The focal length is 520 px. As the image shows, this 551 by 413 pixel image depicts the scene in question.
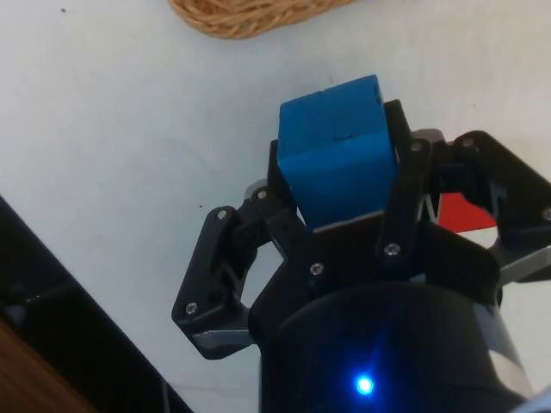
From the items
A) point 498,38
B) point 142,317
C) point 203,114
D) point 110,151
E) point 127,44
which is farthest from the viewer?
point 142,317

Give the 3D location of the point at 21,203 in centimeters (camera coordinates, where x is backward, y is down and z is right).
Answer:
(-49.0, -1.2, -23.8)

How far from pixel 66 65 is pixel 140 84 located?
2.17 inches

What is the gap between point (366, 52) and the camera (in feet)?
1.17

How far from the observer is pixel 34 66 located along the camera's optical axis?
1.290ft

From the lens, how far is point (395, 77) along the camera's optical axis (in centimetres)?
36.5

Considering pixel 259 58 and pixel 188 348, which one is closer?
pixel 259 58

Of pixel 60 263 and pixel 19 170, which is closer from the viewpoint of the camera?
pixel 19 170

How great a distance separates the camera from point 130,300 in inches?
22.36

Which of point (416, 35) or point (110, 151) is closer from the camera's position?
point (416, 35)

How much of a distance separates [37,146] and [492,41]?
36.0 cm

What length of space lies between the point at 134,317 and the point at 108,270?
0.251ft

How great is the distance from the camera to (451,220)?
14.93 inches

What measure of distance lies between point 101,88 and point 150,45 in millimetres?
57

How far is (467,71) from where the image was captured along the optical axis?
35.6cm

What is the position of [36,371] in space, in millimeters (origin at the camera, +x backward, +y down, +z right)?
(-769, 226, -350)

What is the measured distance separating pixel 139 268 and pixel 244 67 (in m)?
0.25

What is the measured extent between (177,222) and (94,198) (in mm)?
77

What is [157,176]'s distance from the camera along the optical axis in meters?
0.45

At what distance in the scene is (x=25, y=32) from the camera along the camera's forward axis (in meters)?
0.38

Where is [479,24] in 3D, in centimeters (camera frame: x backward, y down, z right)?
(-33.5, -12.2, 12.9)

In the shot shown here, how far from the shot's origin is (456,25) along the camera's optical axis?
337 mm

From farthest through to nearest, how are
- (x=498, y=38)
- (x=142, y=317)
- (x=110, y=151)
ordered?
(x=142, y=317)
(x=110, y=151)
(x=498, y=38)
